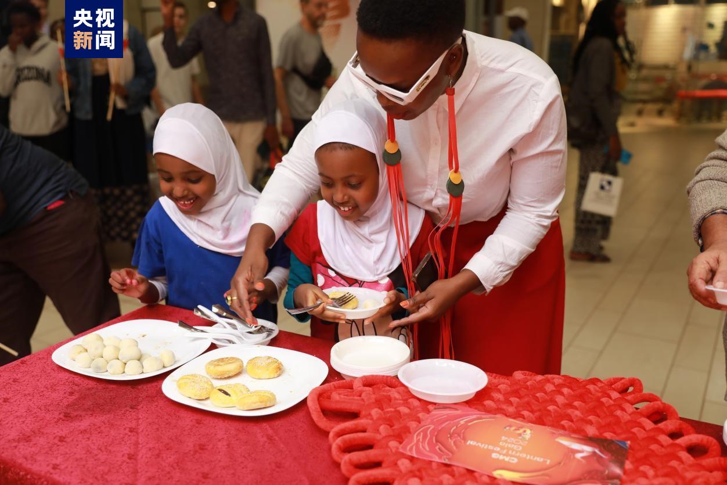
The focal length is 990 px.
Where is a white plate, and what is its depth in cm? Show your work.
Pixel: (280, 386)
Endpoints: (161, 384), (327, 374)
Size in the image = √((327 − 161)² + (384 − 374)²) = 166 px
Physical size ≈ 26.1 cm
Distance from the camera = focal length × physical size ÷ size in the image = 990 × 26.1 ÷ 166 = 155.7 cm
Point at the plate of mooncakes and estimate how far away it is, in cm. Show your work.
Pixel: (245, 380)
Endpoints: (161, 386), (327, 373)
Size in the image = √((327 − 161)² + (386 − 373)²) = 167 px
Physical size ≈ 25.9 cm
Distance from the camera = focal length × physical size ÷ size in the image = 990 × 25.9 ÷ 167 = 153.5 cm
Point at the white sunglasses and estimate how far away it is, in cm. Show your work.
Pixel: (391, 90)
Endpoints: (359, 80), (436, 72)
Size in the image = √((436 − 359)² + (80 − 72)²) = 77 px
Physical size ≈ 11.9 cm
Distance from the camera = focal length × physical size ÷ size in the image = 990 × 11.9 ÷ 77 = 153.0 cm
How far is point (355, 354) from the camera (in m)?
1.592
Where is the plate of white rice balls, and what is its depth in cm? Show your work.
Pixel: (129, 349)
Endpoints: (51, 357), (208, 342)
Size in the image = √((208 − 51)² + (357 − 342)²) = 158 px
Physical size ≈ 25.9 cm
Distance from the camera = focal length × physical size ÷ size in the image = 990 × 25.9 ÷ 158 = 162.3 cm
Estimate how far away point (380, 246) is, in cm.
181.8
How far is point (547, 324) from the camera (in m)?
1.862
